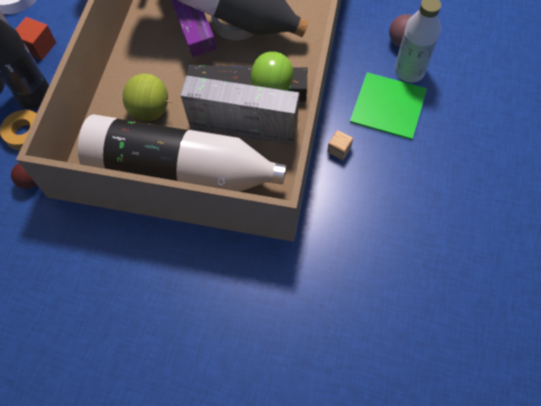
The picture puts the block at column 340, row 145 at a depth of 89.9 cm.
Looking at the point at column 325, row 402 and the bottle at column 418, row 42, the one further back is the bottle at column 418, row 42.
The camera is separated from the cube at column 36, row 37 by 98.4 cm.
The range from the camera to the point at column 484, row 227 is 86.5 cm.
